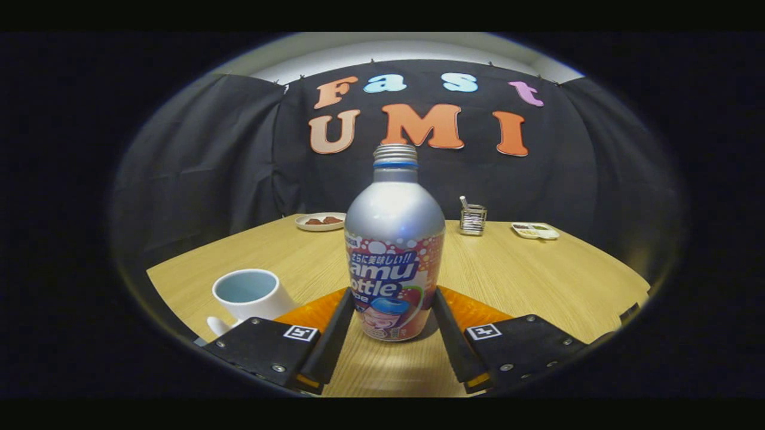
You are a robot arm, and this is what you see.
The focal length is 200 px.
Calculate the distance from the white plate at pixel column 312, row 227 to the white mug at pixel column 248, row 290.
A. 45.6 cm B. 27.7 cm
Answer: A
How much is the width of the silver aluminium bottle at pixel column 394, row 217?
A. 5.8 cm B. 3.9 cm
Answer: A
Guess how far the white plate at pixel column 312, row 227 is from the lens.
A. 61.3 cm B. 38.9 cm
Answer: A
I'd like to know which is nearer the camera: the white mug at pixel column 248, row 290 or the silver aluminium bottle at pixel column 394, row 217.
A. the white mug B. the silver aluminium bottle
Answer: B
